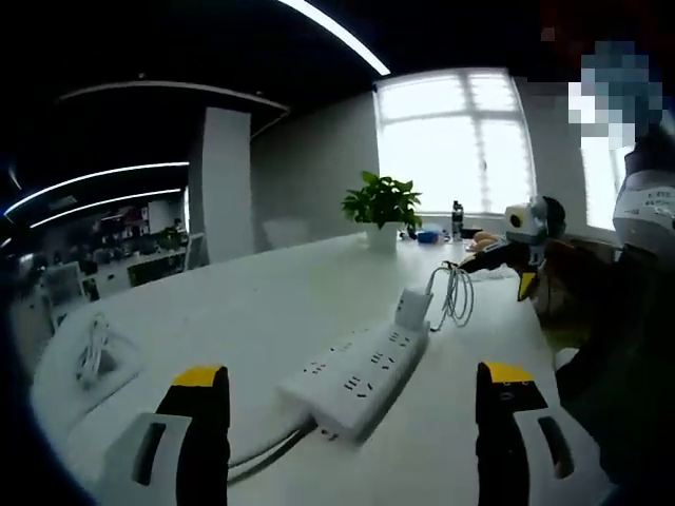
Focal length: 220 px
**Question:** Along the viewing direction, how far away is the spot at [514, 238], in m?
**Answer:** about 0.316 m

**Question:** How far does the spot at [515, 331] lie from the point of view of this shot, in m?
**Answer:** about 0.262 m

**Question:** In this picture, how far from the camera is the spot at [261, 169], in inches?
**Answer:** about 138.9 in

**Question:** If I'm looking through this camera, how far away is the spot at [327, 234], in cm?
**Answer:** about 302.4 cm

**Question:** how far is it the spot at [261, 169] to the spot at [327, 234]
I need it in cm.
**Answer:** about 189.9 cm

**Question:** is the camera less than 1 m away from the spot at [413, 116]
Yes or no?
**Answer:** no

